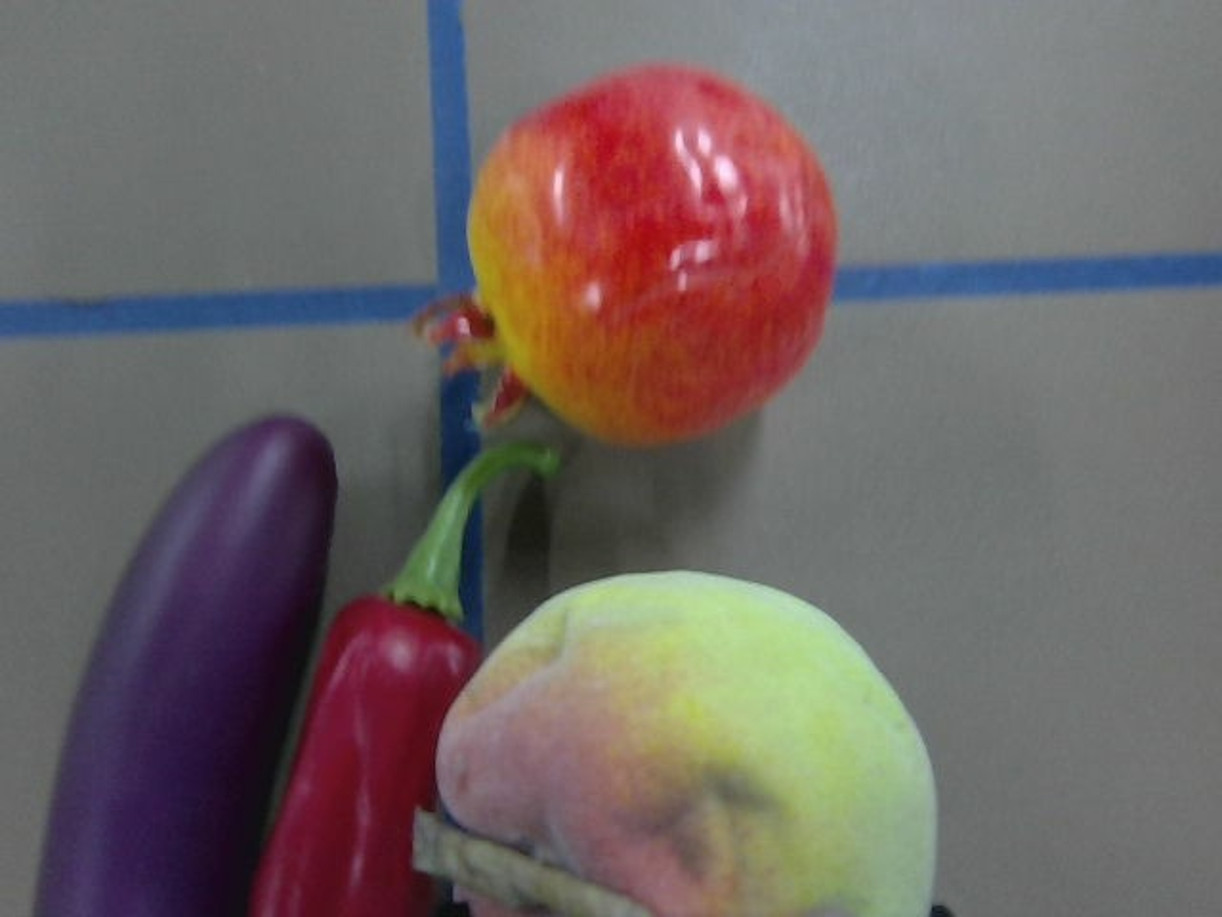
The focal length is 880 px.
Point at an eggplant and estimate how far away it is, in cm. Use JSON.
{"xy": [201, 648], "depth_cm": 17.6}
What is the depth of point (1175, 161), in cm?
24.8
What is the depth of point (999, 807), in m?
0.212
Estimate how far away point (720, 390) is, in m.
0.177
